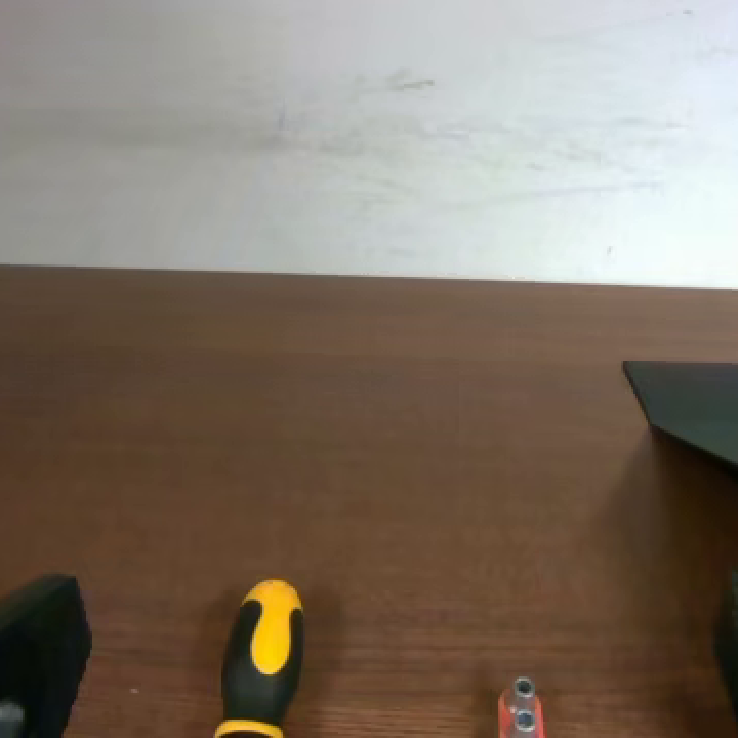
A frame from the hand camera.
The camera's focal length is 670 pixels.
[request] Should you shift left or right to be lined up with the yellow-and-black screwdriver at pixel column 265, row 646?
[reply] left
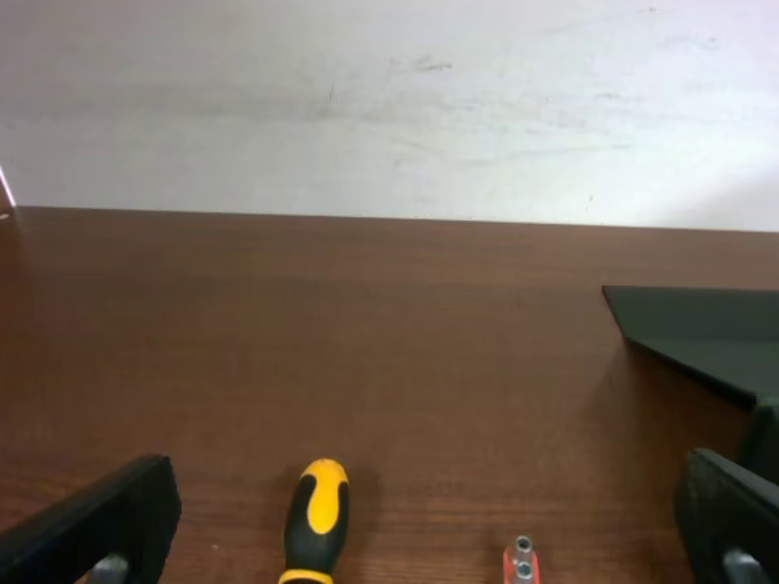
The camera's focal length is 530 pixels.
[request] Should you shift left or right to be lined up with the yellow-and-black screwdriver at pixel column 318, row 511?
[reply] left
